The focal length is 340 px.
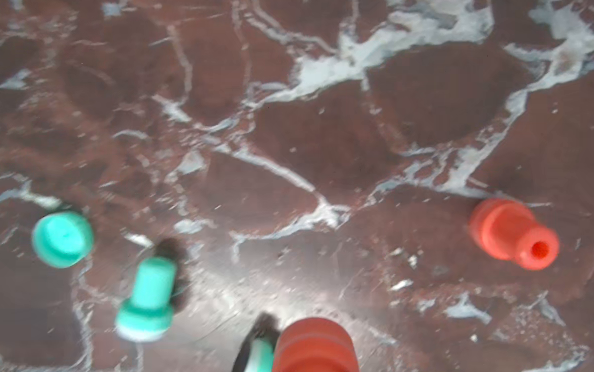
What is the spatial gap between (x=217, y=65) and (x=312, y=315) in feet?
0.431

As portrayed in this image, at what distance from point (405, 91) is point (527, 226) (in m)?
0.078

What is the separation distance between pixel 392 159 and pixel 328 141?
3.4cm

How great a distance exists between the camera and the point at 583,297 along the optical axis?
174mm

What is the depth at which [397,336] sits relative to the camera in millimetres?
185

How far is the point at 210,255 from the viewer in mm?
185

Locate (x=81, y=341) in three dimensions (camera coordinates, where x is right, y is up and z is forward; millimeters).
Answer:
(-125, -85, 200)

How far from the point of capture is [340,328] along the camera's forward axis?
10.3 cm

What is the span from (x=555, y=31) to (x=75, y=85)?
23.3 centimetres

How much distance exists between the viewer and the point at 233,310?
0.190m

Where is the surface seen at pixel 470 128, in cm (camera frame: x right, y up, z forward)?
(8.6, 2.6, 16.5)

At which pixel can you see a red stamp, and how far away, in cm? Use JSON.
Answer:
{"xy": [313, 351], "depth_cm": 9.2}

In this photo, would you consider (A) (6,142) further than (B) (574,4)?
Yes

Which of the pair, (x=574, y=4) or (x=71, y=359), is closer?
(x=574, y=4)

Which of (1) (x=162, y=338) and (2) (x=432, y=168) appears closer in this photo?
(2) (x=432, y=168)

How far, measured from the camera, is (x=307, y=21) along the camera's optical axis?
0.163 metres

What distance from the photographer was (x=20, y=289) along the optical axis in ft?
0.647

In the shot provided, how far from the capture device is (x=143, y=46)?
0.560 ft
